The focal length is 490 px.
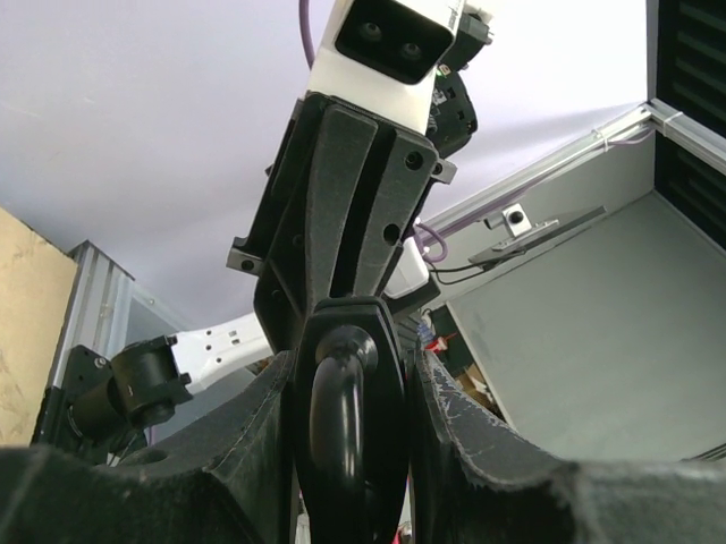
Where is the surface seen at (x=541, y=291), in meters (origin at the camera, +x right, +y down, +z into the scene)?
(1.288, 0.143, 3.446)

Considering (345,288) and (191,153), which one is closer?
(345,288)

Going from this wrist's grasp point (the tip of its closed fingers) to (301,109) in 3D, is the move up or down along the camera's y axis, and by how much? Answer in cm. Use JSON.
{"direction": "up", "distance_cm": 9.4}

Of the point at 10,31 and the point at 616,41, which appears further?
the point at 616,41

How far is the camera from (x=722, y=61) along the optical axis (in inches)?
91.03

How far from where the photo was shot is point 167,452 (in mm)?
74

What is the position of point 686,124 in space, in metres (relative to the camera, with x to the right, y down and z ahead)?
(0.548, -0.251, 0.793)

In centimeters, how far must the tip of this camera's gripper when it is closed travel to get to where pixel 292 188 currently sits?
9.9

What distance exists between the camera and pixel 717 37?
90.10 inches

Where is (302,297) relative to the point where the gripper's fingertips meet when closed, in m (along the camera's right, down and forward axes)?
(-0.025, -0.015, 0.062)

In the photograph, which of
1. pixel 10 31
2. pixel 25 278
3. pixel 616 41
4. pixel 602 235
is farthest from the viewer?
pixel 602 235

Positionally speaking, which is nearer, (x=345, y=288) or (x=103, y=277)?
(x=345, y=288)

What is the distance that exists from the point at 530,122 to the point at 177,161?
565 mm

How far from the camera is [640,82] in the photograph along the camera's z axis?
0.805 metres

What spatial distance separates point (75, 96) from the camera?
2.051 ft

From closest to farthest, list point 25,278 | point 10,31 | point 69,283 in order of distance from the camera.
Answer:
point 10,31
point 25,278
point 69,283

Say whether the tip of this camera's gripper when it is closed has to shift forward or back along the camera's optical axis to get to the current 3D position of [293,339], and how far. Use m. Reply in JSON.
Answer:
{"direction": "forward", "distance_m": 0.066}

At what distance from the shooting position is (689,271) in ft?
10.311

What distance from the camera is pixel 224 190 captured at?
2.489 feet

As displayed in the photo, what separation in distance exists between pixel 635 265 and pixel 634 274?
76 millimetres

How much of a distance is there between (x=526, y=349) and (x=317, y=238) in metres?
3.288

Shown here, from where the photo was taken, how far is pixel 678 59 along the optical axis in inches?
102.85

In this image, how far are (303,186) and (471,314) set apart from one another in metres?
3.443

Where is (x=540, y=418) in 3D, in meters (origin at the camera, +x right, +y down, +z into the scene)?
(1.103, 0.911, 2.955)

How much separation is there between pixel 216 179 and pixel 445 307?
306.9 cm

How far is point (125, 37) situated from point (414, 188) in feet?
1.799

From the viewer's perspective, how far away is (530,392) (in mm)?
3067
